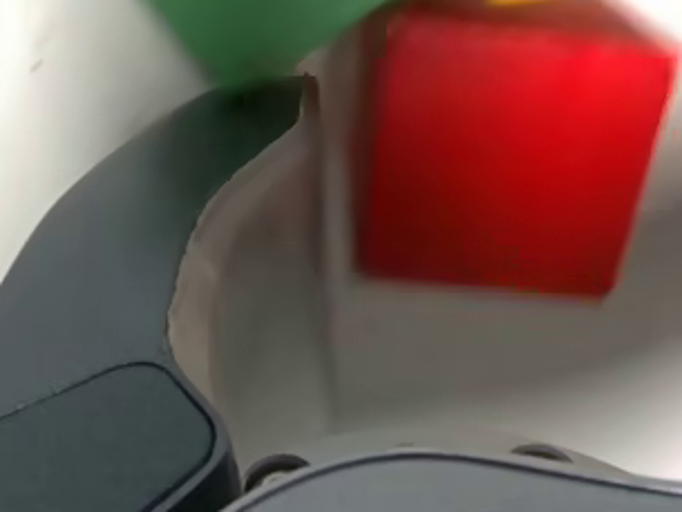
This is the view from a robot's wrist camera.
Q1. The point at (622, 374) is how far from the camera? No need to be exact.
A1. 0.19 m

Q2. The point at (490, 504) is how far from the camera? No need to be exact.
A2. 0.06 m

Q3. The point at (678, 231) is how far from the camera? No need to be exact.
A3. 0.17 m

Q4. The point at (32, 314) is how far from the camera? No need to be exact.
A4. 0.08 m

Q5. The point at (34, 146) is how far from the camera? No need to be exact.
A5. 0.16 m

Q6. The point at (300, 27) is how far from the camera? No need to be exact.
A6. 0.11 m

